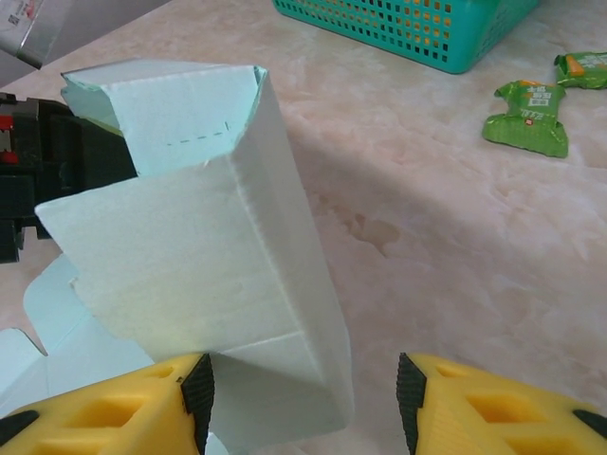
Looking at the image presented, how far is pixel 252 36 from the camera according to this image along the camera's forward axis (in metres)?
0.480

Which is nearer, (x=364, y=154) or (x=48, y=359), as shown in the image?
(x=48, y=359)

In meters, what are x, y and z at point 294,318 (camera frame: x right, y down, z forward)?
(-0.002, 0.020, 0.087)

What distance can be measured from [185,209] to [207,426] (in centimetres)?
5.6

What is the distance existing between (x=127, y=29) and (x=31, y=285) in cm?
41.5

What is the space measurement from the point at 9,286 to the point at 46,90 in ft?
0.957

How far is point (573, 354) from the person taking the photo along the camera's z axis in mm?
222

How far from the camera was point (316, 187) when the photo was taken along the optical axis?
32.2 cm

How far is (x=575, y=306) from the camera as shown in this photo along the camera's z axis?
0.781 feet

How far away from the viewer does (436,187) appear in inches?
12.06

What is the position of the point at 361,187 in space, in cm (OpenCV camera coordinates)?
(4.9, -3.8, 31.6)

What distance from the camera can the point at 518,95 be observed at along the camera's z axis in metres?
0.330

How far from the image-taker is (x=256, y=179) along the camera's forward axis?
0.237 feet

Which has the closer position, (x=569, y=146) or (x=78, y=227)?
(x=78, y=227)

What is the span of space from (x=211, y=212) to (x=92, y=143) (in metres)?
0.149

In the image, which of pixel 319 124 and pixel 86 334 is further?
pixel 319 124

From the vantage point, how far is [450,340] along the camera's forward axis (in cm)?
23.6

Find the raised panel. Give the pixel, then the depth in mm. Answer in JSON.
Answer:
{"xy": [209, 246], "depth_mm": 74}
